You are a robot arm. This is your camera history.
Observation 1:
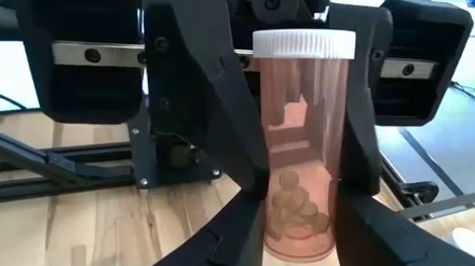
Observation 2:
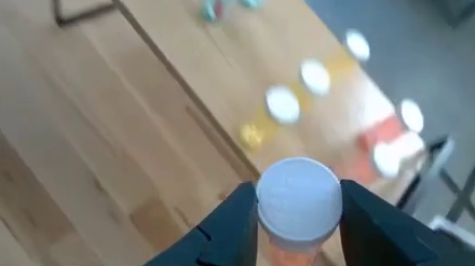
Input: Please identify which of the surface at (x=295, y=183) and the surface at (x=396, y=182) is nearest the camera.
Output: The surface at (x=295, y=183).
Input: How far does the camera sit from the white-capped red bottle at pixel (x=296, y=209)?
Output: 95mm.
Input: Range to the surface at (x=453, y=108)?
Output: 2210mm.
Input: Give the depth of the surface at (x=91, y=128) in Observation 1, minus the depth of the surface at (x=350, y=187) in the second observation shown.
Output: 498mm.
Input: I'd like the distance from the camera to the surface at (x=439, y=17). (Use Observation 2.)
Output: 2626mm.
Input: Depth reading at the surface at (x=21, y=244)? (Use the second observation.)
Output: 337mm.
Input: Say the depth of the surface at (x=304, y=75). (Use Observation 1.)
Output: 86mm.
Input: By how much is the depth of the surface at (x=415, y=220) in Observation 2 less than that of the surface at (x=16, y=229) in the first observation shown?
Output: 375mm.
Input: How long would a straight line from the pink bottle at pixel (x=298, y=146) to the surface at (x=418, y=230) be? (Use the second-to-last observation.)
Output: 35mm.
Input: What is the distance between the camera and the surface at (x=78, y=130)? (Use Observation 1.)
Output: 589mm.
